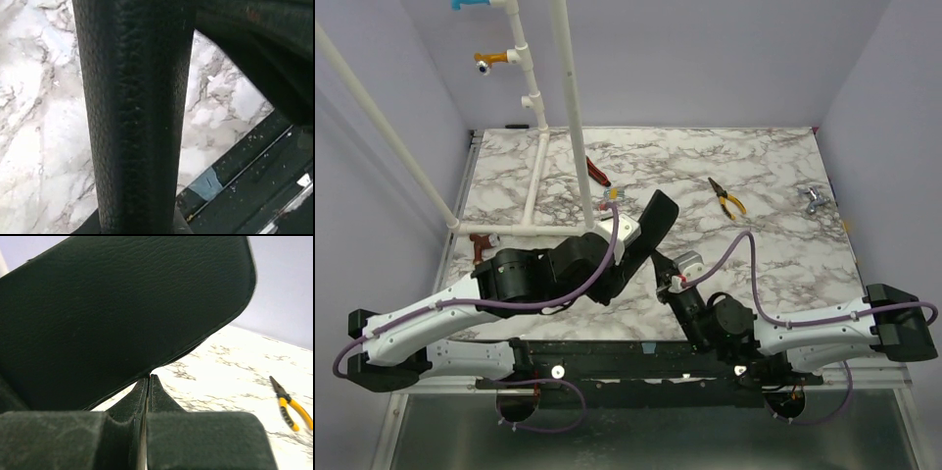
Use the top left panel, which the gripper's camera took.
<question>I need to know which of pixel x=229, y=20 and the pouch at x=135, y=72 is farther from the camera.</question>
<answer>pixel x=229, y=20</answer>
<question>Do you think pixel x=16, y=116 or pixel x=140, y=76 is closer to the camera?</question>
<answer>pixel x=140, y=76</answer>
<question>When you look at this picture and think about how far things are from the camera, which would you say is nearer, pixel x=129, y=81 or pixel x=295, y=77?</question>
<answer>pixel x=129, y=81</answer>
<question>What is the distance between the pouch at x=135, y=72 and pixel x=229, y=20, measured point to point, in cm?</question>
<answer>~8.0cm</answer>
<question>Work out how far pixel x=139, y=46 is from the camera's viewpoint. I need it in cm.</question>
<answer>~6.5cm</answer>
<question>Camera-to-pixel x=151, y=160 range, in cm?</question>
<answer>~7.3cm</answer>
